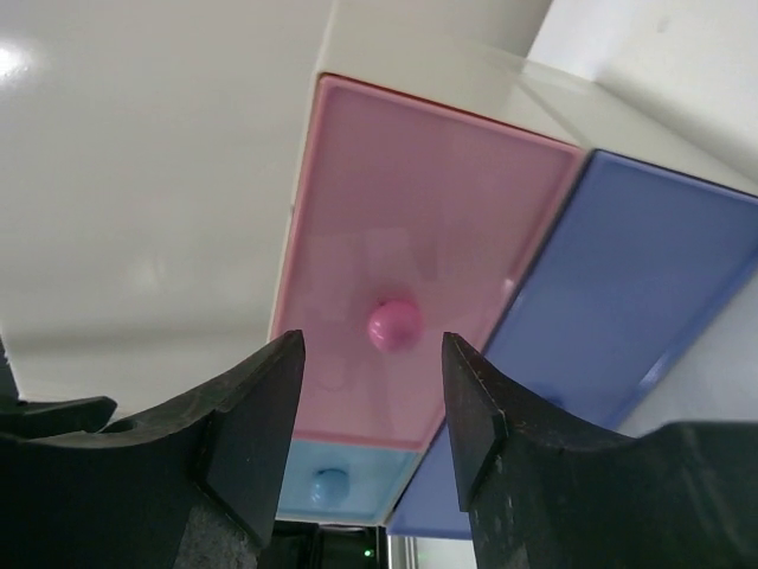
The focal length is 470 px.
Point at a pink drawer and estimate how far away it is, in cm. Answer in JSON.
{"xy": [428, 204], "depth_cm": 13.9}
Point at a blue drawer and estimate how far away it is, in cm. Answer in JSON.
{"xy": [335, 483], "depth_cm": 22.4}
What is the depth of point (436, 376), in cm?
18.4
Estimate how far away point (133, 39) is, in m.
0.443
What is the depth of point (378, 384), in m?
0.185
